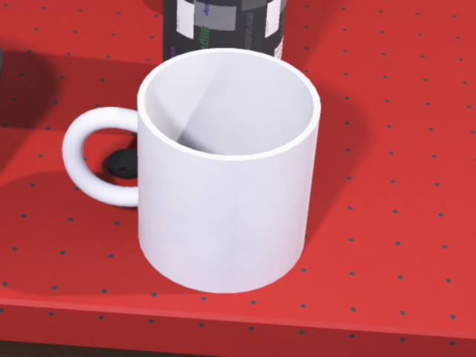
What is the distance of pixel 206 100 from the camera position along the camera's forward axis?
587 mm

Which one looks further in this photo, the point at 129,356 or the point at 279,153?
the point at 129,356

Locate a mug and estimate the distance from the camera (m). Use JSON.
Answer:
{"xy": [210, 195], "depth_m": 0.523}

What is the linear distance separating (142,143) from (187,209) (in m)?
0.037

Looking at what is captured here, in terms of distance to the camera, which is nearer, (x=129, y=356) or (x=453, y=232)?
(x=453, y=232)

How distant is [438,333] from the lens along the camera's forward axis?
55.3cm

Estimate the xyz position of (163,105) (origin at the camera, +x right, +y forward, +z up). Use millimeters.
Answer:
(-37, 571, 36)

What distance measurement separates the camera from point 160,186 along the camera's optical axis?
53.5cm

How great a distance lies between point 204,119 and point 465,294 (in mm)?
156

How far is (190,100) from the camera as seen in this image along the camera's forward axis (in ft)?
1.913

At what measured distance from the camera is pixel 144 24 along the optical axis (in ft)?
2.403

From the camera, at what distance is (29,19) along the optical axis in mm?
730

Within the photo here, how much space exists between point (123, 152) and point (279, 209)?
0.129m

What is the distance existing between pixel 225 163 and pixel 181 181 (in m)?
0.026

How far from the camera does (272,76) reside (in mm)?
572

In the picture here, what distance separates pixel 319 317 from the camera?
555 mm

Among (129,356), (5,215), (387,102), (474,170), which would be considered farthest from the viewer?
(129,356)

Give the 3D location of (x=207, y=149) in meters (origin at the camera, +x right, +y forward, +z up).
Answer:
(-0.016, 0.609, 0.015)
